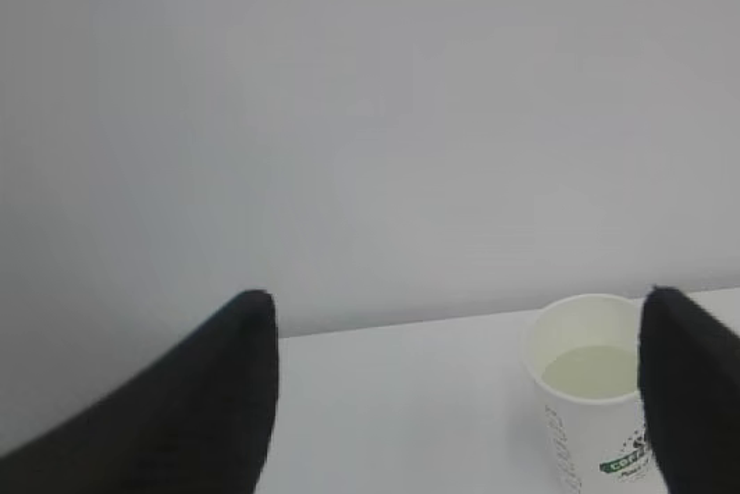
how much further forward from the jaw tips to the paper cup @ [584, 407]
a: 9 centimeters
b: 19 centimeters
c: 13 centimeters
b

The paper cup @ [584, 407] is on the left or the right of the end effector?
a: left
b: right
b

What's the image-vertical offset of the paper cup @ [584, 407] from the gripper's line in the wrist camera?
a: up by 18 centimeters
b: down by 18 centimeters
b

